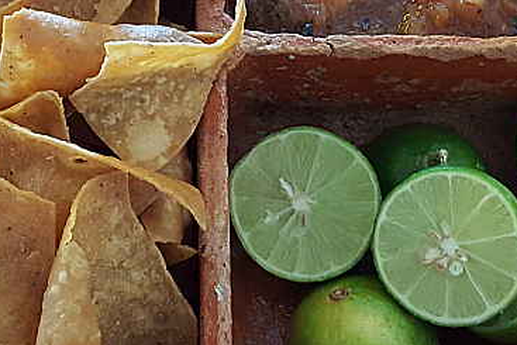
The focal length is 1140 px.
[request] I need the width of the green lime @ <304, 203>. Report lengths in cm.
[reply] About 4.1 centimeters across.
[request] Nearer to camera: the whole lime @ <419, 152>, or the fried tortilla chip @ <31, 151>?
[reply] The fried tortilla chip is in front.
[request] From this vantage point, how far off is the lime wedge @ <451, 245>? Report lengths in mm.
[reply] Its depth is about 301 millimeters.
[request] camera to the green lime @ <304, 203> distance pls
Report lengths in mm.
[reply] That's 316 millimeters.
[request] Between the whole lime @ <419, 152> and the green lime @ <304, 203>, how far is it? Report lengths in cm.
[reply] Somewhere around 3.7 centimeters.
